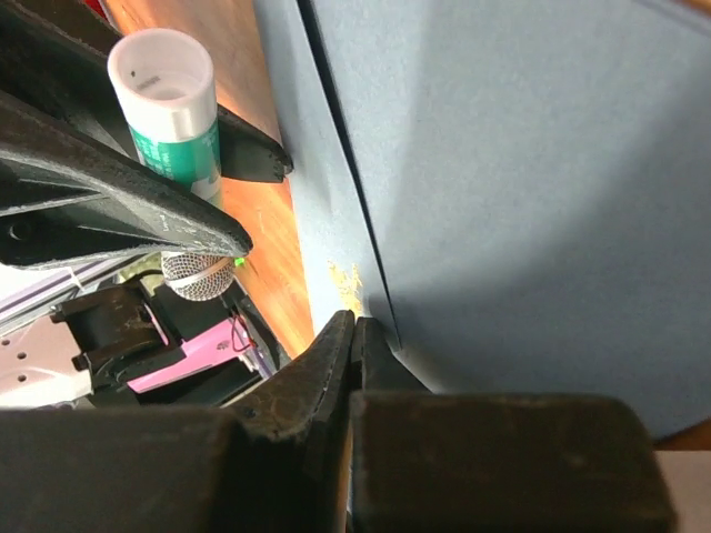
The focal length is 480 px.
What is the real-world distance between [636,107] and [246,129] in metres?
0.10

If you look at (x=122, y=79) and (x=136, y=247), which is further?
(x=136, y=247)

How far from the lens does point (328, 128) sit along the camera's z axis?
4.17 inches

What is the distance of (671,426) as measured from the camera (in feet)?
0.21

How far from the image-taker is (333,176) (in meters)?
0.12

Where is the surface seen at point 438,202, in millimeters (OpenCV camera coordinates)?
(15, -11, 83)

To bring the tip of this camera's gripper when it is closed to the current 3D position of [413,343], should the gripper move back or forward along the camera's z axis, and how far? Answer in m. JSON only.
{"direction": "back", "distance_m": 0.019}

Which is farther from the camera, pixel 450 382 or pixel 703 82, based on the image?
pixel 450 382

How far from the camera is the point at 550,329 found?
0.07m

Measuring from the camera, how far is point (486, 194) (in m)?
0.07

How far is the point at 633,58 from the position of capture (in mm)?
42

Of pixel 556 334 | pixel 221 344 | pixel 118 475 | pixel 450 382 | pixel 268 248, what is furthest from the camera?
pixel 221 344

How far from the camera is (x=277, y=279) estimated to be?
0.877 feet

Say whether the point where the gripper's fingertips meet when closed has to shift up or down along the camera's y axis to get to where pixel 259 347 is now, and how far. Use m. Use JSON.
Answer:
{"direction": "down", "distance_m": 0.063}

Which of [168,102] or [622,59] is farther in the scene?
[168,102]

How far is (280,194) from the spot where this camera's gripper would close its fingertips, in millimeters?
55

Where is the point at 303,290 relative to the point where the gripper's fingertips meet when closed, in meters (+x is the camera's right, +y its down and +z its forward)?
(-0.024, -0.006, 0.073)

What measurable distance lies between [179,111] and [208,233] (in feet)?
0.11

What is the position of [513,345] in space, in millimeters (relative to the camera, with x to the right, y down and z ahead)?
(30, 15, 88)

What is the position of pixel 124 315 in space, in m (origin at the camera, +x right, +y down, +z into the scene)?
(-0.204, 0.044, 0.429)

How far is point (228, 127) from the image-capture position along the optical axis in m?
0.13

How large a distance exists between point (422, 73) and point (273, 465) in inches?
2.20

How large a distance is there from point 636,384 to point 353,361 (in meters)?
0.06

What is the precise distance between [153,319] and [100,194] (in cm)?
36.3

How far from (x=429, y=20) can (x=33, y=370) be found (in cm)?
42.7

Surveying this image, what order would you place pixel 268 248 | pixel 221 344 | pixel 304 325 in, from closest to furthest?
pixel 268 248, pixel 304 325, pixel 221 344

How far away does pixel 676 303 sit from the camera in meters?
0.05
